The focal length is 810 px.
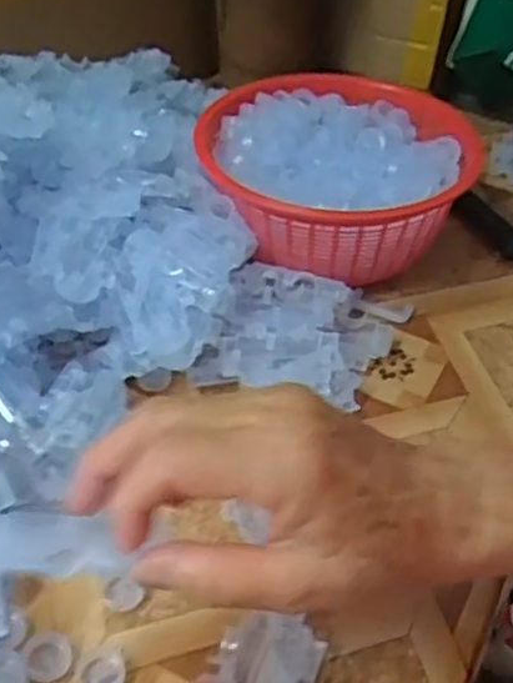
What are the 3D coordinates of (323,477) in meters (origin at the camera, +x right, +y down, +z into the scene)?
(0.022, 0.045, 0.263)

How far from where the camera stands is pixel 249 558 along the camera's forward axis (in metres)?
0.28

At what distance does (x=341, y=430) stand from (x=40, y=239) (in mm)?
253

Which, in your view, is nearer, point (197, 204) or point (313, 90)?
point (197, 204)

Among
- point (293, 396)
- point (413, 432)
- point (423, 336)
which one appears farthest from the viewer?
point (423, 336)

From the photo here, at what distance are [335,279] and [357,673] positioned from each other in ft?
0.87

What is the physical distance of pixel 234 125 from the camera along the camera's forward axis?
592 mm

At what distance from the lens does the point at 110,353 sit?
1.513 ft

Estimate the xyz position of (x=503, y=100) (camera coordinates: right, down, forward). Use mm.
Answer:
(227, -220, 759)

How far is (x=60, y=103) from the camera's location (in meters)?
0.59

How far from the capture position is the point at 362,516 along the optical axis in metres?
0.27

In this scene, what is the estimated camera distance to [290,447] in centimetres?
26.3

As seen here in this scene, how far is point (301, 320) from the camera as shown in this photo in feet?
1.63

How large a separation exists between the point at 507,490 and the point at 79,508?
161 mm

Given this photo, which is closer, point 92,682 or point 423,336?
point 92,682

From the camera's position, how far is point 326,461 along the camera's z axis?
0.871ft

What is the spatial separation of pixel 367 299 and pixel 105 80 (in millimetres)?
265

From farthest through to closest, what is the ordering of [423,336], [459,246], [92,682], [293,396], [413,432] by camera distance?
[459,246], [423,336], [413,432], [92,682], [293,396]

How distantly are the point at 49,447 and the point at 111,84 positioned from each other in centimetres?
33.3

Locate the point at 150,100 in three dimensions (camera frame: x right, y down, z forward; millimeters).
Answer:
(-83, -189, 653)

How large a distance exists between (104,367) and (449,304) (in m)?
0.24

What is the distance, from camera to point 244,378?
18.52 inches
